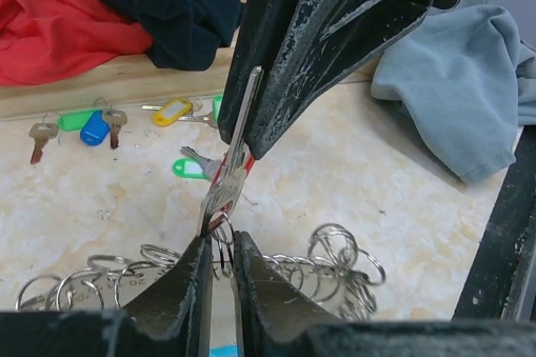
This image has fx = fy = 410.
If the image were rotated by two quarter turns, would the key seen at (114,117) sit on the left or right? right
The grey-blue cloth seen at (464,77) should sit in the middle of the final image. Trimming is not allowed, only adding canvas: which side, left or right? right
